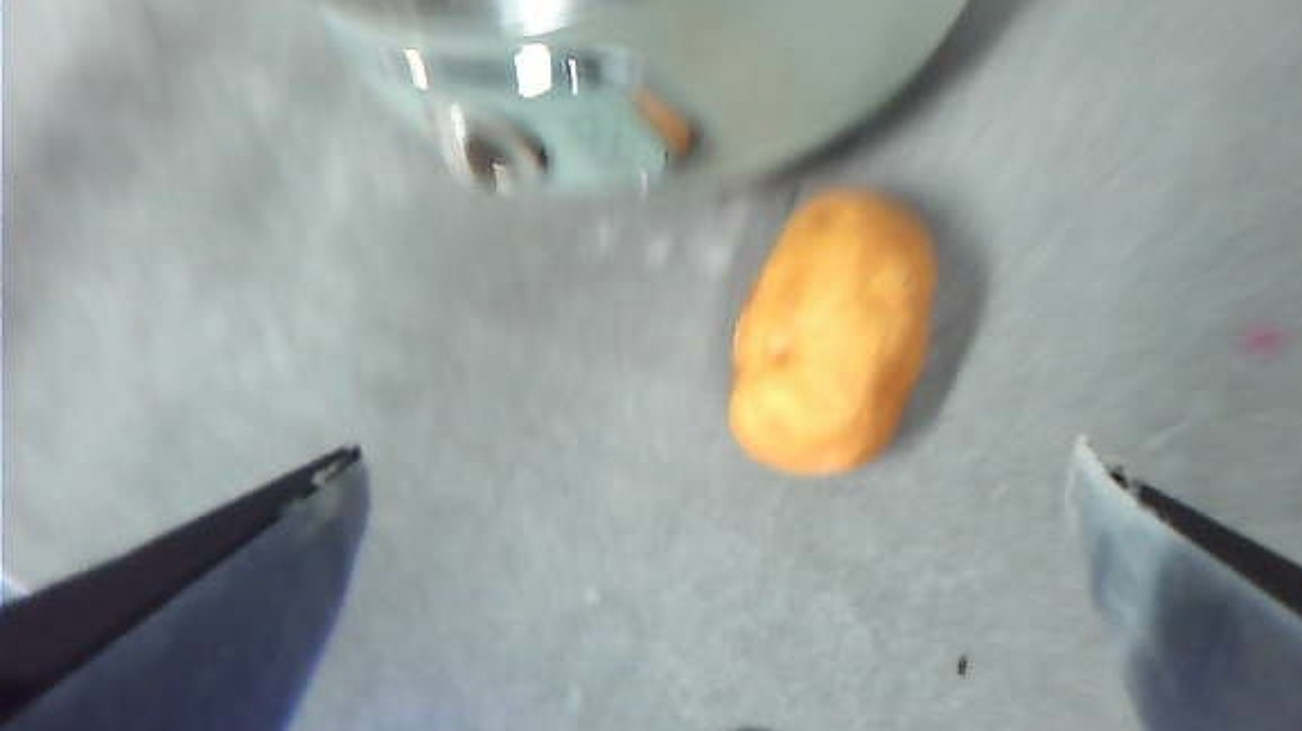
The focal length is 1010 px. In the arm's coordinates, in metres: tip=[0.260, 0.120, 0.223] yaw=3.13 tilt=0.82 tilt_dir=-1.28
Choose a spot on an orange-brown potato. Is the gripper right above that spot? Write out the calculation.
Orange-brown potato: pixel (829, 344)
Where the gripper would land: (944, 637)
Error right in the image: about -0.022 m
Error up in the image: about 0.078 m
Image right, in the arm's axes = (cos(yaw), sin(yaw)) = (cos(3.13), sin(3.13)) = (-1.000, 0.012)
Image up, in the arm's axes = (-sin(yaw), cos(yaw)) = (-0.012, -1.000)
Move = error right * image right + error up * image up = -0.022 * (-1.000, 0.012) + 0.078 * (-0.012, -1.000) = (0.021, -0.078) m
Goal = tip + move = (0.260, 0.120) + (0.021, -0.078) = (0.281, 0.042) m
Distance to move = sqrt(0.021^2 + (-0.078)^2) = 0.081 m
Lined up (within 0.02 m)? 0.081 >= 0.02, so no
